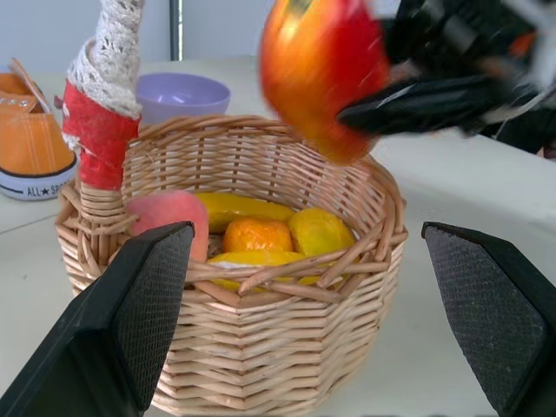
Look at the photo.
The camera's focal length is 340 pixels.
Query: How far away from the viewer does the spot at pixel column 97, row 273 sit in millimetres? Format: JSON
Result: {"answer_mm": 130}
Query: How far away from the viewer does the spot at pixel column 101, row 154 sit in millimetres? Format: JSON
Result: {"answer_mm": 118}
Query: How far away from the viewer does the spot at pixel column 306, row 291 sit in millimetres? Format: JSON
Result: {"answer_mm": 132}
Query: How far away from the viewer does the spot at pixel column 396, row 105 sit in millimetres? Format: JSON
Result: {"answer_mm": 139}
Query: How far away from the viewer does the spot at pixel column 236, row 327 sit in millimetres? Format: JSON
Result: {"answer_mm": 135}
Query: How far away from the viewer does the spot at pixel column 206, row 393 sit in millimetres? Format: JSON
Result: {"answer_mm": 155}
